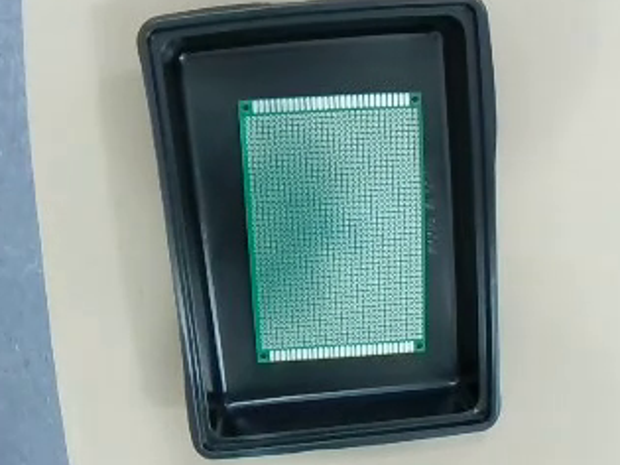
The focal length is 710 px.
(1) To pick up the green BCB, how wide is it across? A rough figure will do.
Solution: Roughly 8 cm
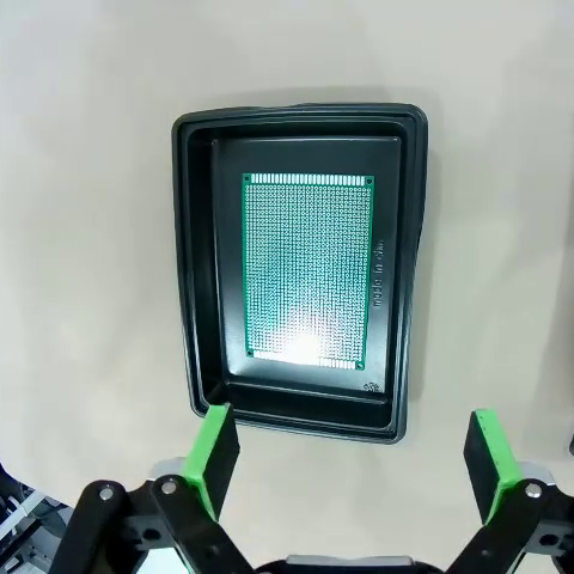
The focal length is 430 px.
(2) To pick up the BCB, how wide is it across? A rough figure will do.
Solution: Roughly 8 cm
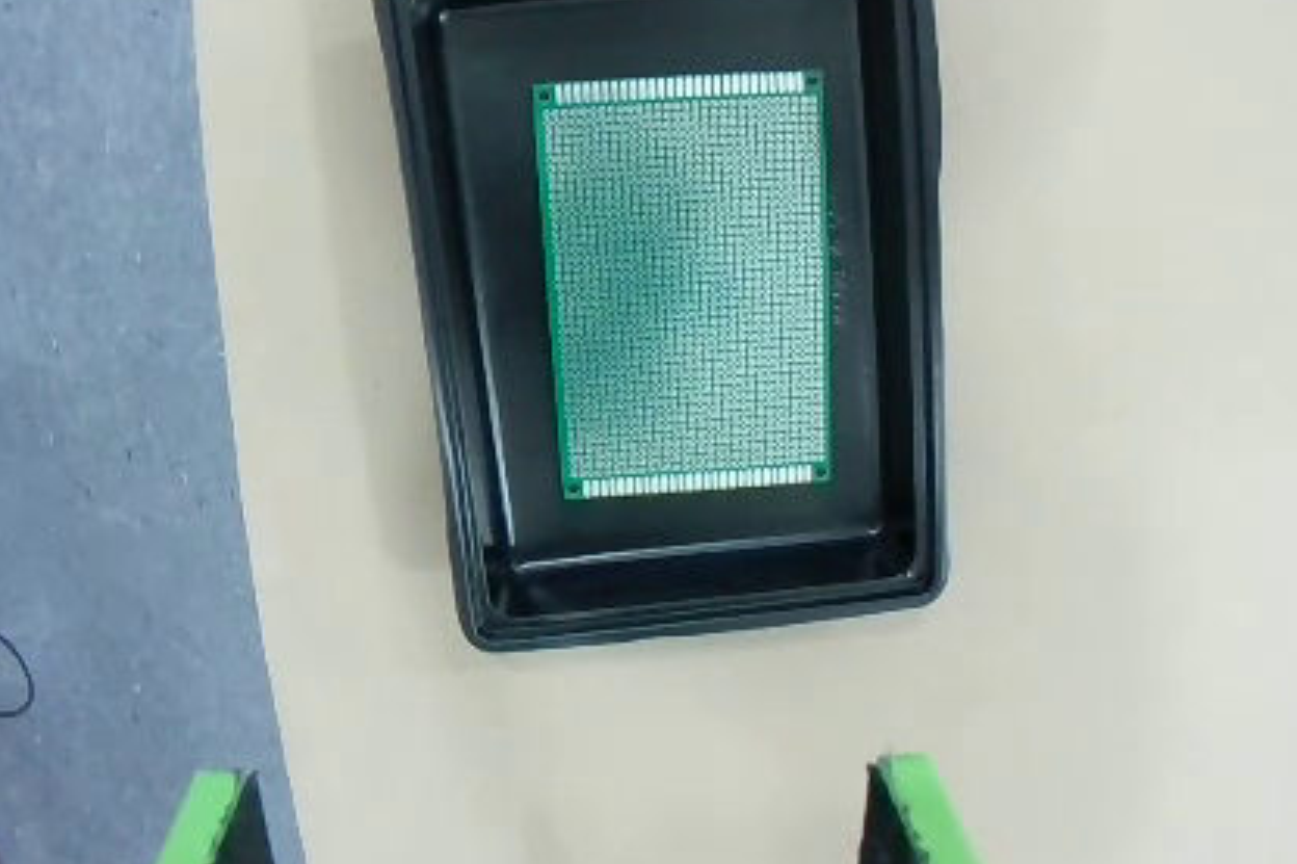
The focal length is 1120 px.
(3) To pick up the pale green gridded board, how wide is it across? A rough figure will do.
Solution: Roughly 8 cm
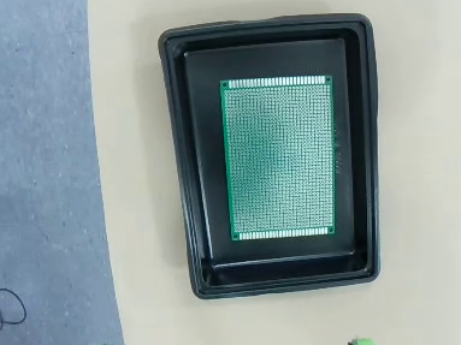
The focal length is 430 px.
(4) To pick up the flat BCB, how wide is it across? A rough figure will do.
Solution: Roughly 8 cm
